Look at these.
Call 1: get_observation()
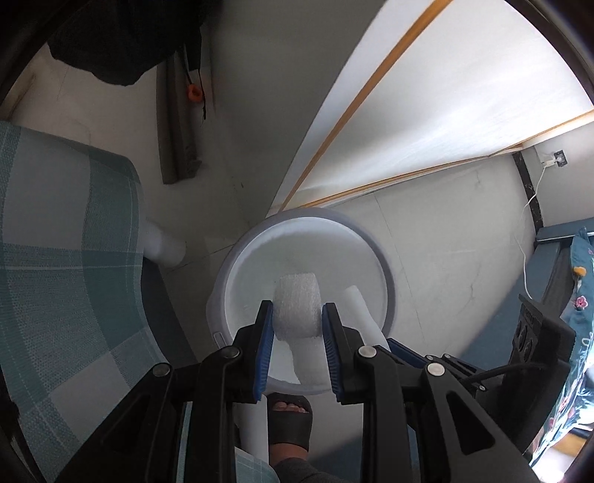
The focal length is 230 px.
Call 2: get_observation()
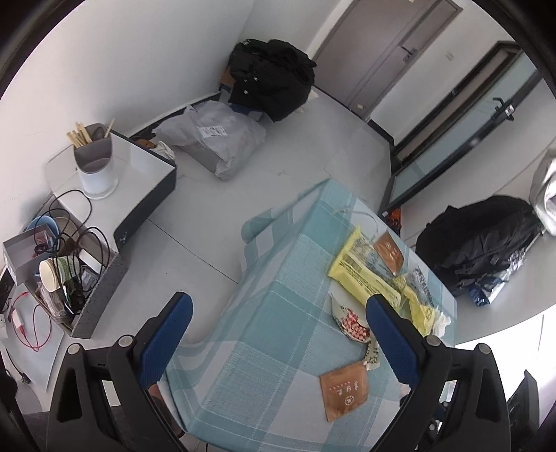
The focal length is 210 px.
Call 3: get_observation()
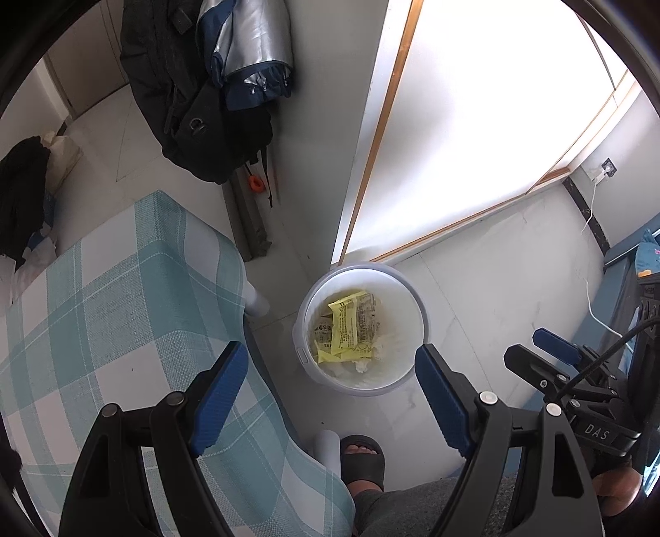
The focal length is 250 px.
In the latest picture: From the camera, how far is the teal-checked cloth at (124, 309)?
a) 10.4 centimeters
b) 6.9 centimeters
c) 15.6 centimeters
c
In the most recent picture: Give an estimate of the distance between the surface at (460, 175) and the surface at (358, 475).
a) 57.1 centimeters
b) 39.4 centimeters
a
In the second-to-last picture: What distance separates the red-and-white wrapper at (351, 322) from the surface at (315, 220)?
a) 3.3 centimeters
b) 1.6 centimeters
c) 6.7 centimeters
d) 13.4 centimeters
d
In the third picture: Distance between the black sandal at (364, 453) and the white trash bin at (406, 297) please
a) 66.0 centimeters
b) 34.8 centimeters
b
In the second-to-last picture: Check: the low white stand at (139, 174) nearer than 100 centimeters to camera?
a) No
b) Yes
b
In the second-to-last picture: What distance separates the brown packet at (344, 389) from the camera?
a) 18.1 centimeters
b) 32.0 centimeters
a
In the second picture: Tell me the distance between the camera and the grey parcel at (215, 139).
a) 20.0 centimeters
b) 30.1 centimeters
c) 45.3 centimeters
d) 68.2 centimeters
d
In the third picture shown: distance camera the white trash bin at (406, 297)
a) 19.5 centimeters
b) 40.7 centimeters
b
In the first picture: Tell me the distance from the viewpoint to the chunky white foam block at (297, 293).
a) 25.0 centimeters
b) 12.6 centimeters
b
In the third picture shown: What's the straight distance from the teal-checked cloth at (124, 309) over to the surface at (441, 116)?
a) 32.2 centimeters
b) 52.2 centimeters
a
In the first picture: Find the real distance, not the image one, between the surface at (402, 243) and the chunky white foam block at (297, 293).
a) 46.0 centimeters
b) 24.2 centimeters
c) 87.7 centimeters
a
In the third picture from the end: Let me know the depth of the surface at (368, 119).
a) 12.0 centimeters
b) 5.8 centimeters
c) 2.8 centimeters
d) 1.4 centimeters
a
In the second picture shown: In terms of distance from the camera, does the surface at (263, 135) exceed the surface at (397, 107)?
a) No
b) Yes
a
